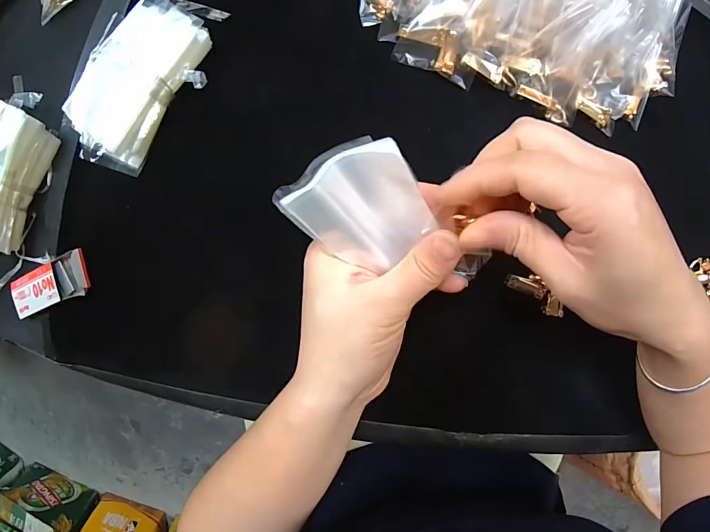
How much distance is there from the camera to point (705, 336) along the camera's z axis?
15.4cm

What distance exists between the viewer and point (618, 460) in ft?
1.80

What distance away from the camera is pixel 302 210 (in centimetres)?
18.7

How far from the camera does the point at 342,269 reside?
21.5 centimetres

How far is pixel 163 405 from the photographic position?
99.0 cm

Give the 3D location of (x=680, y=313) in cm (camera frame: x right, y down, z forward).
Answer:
(14.2, 2.0, 14.2)

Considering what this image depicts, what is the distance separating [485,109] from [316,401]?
22.3 centimetres

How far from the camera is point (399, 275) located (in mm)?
207

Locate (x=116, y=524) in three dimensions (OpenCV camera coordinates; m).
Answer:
(-0.721, 0.701, 0.879)

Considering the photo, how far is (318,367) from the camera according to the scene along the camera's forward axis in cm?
21.3

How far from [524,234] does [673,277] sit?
0.228 feet

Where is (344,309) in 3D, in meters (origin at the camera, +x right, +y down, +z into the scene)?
(-0.005, 0.021, 0.207)

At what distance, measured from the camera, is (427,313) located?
27.9 centimetres

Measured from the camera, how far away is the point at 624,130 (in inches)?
10.81
